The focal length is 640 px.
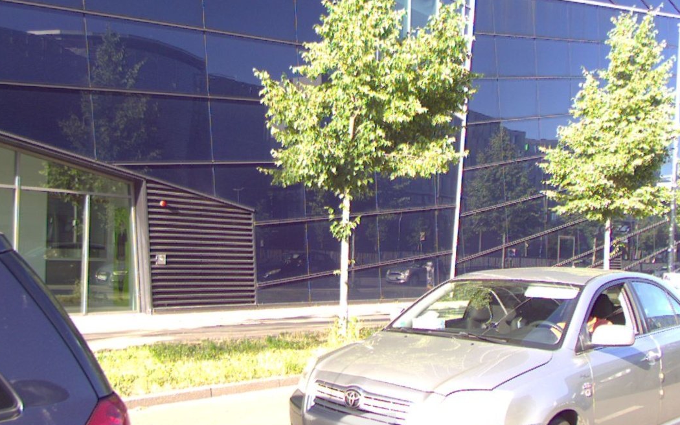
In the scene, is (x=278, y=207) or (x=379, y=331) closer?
(x=379, y=331)

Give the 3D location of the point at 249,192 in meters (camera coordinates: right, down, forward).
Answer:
(-2.04, -0.42, 14.31)

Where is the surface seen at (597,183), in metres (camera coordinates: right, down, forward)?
(6.16, -0.65, 16.53)

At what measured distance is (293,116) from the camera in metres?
9.97

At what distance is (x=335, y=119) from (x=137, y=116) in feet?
13.8

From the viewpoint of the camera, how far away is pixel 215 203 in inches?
540

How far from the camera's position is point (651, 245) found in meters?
31.9

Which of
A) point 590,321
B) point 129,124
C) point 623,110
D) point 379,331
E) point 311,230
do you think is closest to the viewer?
point 379,331

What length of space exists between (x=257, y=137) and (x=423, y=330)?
10417 millimetres

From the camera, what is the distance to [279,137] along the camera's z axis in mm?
11343

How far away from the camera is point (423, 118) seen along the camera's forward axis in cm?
1112

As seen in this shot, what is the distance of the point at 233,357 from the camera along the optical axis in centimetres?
837

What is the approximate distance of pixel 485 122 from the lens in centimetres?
2167

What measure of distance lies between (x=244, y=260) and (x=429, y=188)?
6.96m

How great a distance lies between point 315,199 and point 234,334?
6.11 m

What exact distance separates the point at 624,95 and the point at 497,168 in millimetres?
5657

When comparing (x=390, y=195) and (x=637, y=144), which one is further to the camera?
(x=390, y=195)

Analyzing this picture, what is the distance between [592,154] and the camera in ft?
57.3

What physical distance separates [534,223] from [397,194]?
7.86 meters

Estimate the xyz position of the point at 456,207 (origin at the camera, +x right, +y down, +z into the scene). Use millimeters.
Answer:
(3493, -123, 20247)

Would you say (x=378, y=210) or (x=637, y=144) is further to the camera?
(x=378, y=210)

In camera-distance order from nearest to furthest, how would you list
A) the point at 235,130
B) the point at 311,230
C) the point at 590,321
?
the point at 590,321
the point at 235,130
the point at 311,230

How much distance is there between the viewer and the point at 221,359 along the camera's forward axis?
318 inches
